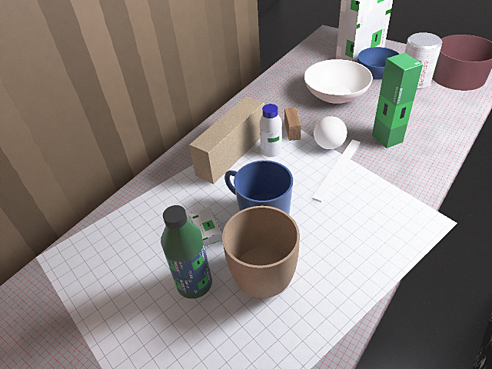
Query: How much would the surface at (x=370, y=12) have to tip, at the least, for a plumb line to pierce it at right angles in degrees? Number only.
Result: 90
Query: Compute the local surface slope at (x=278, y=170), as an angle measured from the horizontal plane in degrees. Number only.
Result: 86
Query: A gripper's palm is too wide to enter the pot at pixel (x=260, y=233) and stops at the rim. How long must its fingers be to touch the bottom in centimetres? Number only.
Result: 9
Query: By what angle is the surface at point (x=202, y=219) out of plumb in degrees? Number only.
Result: 90
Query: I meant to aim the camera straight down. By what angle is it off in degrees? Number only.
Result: 45
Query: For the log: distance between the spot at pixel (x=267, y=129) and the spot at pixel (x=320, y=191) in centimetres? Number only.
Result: 16
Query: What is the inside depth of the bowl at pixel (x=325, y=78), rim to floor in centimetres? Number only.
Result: 5
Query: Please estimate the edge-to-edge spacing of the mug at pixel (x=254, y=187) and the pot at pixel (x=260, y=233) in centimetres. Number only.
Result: 2
